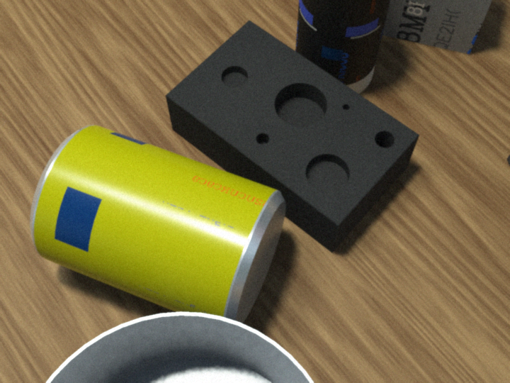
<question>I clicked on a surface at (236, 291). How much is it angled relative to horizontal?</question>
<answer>62 deg</answer>
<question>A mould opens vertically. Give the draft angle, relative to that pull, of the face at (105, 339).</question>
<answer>1 deg</answer>
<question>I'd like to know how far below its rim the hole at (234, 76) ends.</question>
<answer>0.6 centimetres</answer>
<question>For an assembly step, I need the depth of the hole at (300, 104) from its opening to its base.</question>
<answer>1.5 centimetres</answer>
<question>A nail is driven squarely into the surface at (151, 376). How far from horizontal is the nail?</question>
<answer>90 deg</answer>
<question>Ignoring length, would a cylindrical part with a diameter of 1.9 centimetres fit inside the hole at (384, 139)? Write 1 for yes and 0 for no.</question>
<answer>0</answer>
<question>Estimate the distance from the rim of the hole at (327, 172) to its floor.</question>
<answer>0.8 centimetres</answer>
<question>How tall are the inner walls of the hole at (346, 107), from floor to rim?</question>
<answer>0.5 centimetres</answer>
